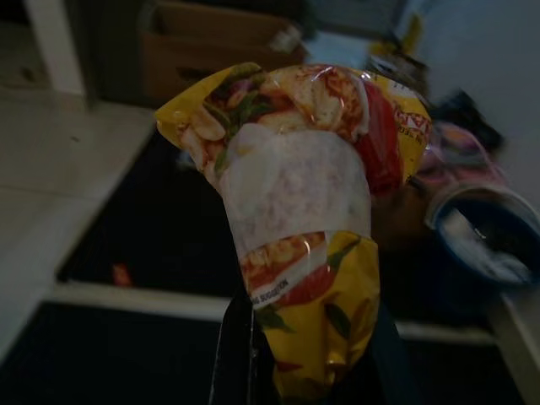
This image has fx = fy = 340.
Judge whether the spot at pixel <304, 231> lies more than 4 inches away from the camera. Yes or no?
Answer:
no
what depth is the spot at pixel <332, 119> at
Answer:
approx. 2.8 inches
Check if the spot at pixel <353, 239> is closer to camera than the spot at pixel <481, 342>. Yes or no?
Answer:
yes
Distance between the spot at pixel <353, 239> and the spot at pixel <304, 231> please
Answer:
approx. 0.4 inches
I'd like to know the distance between the spot at pixel <375, 294> and the spot at pixel <481, 342>.
Answer:
approx. 43.8 inches
